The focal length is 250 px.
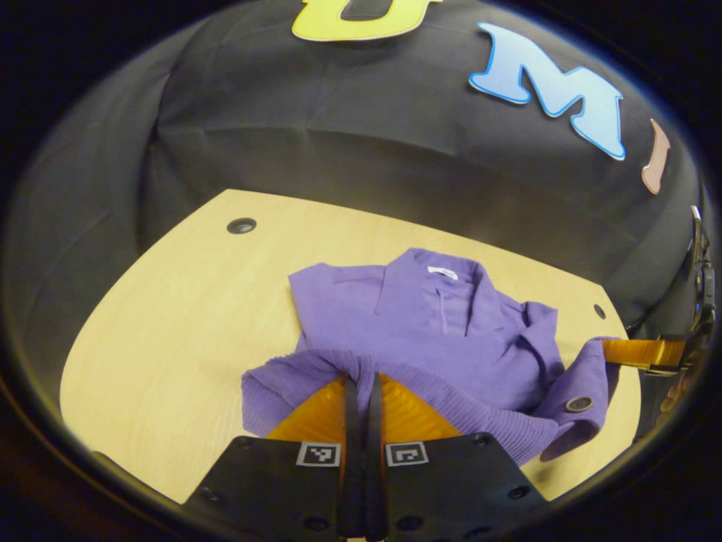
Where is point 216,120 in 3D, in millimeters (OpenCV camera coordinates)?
(-394, -469, 439)

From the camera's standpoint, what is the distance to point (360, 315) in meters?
0.265

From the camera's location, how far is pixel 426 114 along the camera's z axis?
1.157 ft

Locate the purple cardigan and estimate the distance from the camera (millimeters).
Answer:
(432, 330), 277 millimeters

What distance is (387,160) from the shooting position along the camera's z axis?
0.434 meters

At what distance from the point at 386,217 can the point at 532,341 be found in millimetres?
395

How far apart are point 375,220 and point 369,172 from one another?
0.384 feet

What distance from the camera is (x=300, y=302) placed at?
0.852 ft

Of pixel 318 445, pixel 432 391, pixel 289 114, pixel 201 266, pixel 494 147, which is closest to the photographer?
pixel 318 445

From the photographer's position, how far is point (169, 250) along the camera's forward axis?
32.2cm

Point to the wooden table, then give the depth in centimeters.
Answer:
[183, 315], 24.0 centimeters

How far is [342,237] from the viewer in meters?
0.426

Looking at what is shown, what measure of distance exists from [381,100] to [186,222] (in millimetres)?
475

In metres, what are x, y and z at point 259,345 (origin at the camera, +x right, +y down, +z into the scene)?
(-0.112, 0.092, 0.237)

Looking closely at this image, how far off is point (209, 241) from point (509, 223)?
24.03 inches

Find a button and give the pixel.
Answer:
(578, 405)

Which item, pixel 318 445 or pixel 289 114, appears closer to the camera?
pixel 318 445

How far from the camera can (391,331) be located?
0.853 feet

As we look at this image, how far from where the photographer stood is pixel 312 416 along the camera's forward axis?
0.087 meters

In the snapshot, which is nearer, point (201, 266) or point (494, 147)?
point (201, 266)
